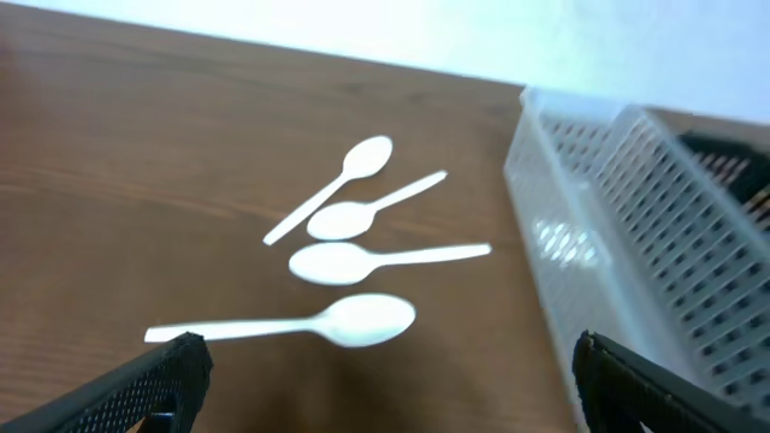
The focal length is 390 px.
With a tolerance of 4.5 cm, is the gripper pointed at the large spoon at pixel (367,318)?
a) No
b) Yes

a

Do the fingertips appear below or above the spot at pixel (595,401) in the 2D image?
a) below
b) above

b

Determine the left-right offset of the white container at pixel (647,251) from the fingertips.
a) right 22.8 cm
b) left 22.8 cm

a

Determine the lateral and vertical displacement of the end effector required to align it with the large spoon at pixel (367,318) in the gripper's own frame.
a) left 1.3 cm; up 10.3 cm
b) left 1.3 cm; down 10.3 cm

b

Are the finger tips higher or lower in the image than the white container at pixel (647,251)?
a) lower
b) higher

a

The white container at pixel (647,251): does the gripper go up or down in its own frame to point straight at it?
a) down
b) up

a

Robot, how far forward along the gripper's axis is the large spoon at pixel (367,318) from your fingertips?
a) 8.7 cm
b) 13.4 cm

b

